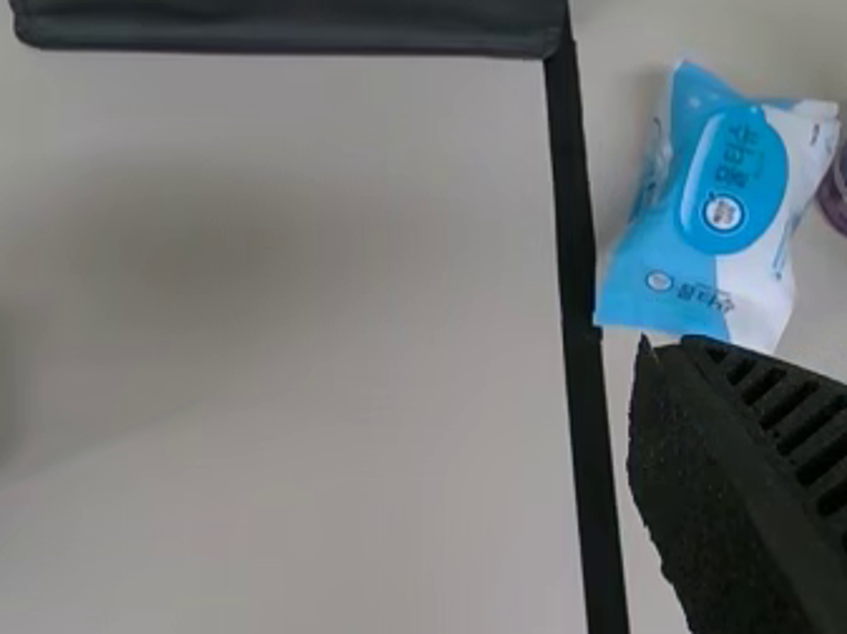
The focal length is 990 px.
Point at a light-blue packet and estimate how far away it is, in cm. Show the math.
Location: (740, 164)
Edges: (640, 192), (790, 235)
Size in pixels = √((790 - 640)² + (235 - 192)²) = 156 px
True size ≈ 7.2 cm
Depth = focal length × true size / size in pixels = 990 × 7.2 / 156 = 45.7 cm
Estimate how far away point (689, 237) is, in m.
0.444
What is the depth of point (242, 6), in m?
0.526
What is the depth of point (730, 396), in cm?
9.9
